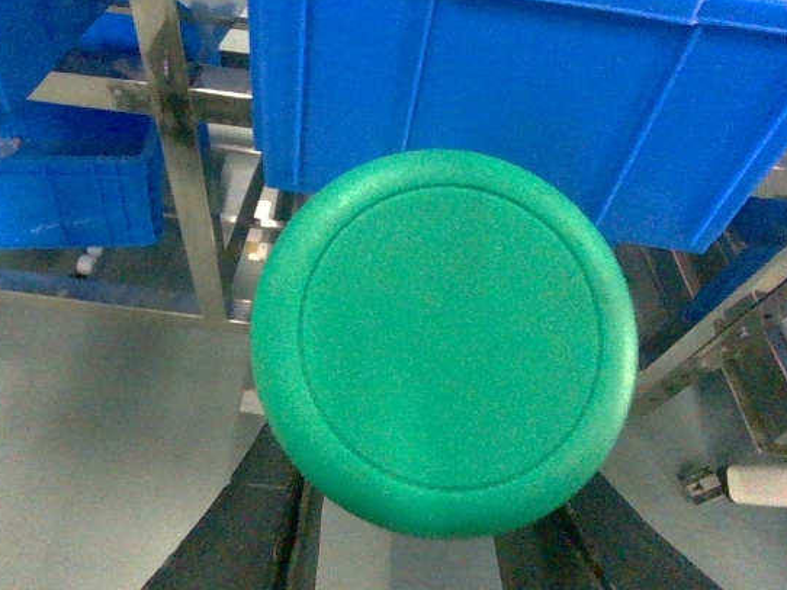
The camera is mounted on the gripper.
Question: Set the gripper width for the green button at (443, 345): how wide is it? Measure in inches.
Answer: 1.7 inches, roughly.

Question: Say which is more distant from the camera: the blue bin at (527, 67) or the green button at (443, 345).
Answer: The blue bin is deeper.

